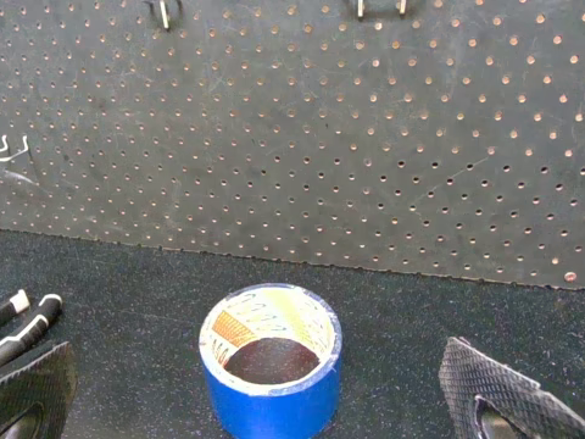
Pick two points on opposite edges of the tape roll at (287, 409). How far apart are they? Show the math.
Real size ≈ 8.0 cm
Edge pixels: (202, 361), (340, 361)
Apparent size = 340 − 202 = 138 px
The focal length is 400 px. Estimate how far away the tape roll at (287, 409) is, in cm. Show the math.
Depth = focal length × real size ÷ apparent size = 400 × 8.0 ÷ 138 = 23.2 cm
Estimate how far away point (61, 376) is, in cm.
9.0
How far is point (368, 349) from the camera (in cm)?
29.7
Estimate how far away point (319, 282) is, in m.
0.37
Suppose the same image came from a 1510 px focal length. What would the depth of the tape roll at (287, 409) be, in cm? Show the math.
Depth = focal length × real size ÷ apparent size = 1510 × 8.0 ÷ 138 = 87.5 cm
